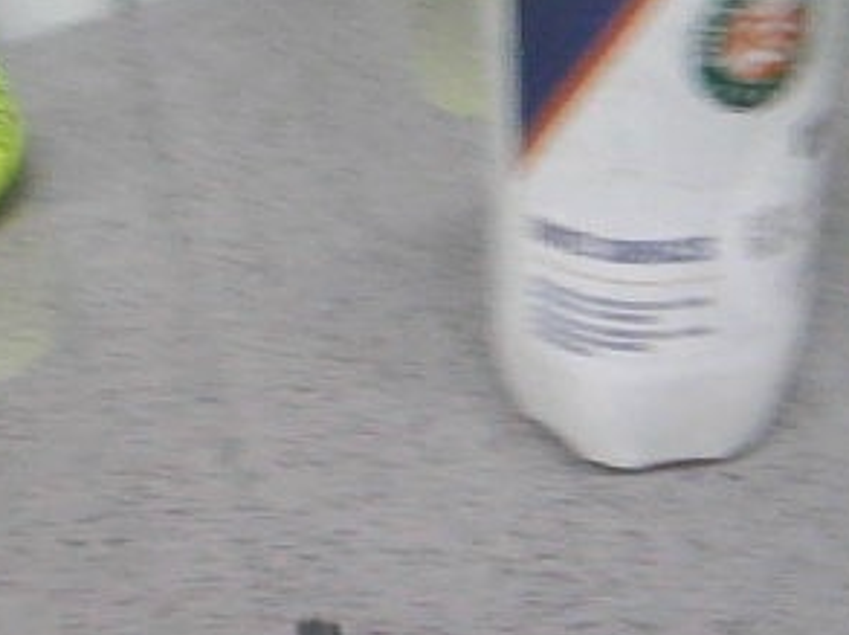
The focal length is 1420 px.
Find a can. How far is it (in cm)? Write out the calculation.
Location: (665, 120)
Opposite edges: (496, 134), (827, 134)
Apparent size = 827 − 496 = 331 px
True size ≈ 6.7 cm
Depth = focal length × true size ÷ apparent size = 1420 × 6.7 ÷ 331 = 28.7 cm
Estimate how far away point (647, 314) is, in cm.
31.0
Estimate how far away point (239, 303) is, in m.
0.427
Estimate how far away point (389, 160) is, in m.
0.476
